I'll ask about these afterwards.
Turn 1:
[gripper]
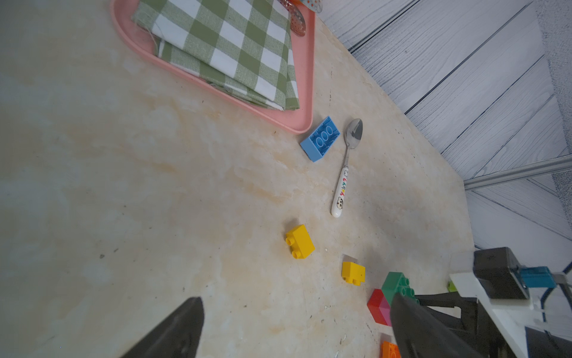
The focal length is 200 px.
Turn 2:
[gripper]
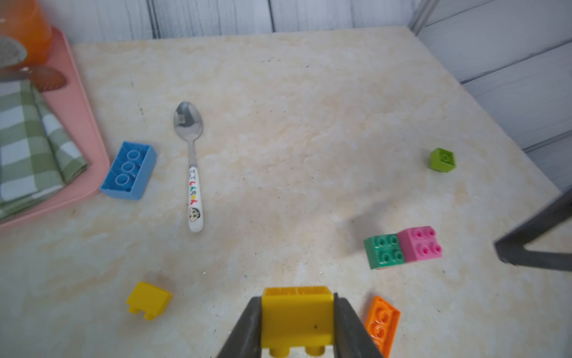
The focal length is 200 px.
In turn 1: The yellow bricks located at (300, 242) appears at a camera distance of 228 mm.
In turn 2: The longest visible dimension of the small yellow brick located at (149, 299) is 39 mm.
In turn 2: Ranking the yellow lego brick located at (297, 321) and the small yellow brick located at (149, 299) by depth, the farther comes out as the small yellow brick.
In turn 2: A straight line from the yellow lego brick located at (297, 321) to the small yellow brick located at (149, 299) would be 204 mm long.
